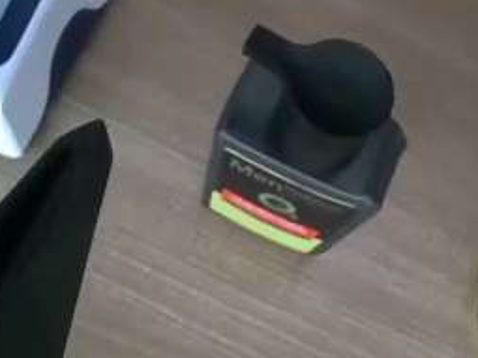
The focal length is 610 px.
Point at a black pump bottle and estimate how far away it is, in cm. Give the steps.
Pixel: (308, 150)
Edge pixels: (223, 112), (394, 169)
Size in pixels = sqrt((394 - 223)**2 + (169 - 112)**2) = 180 px
Real size ~ 6.0 cm
Depth = focal length * real size / size in pixels = 610 * 6.0 / 180 = 20.3 cm
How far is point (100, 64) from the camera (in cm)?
30.5
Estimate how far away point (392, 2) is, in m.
0.354
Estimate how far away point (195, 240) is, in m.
0.289
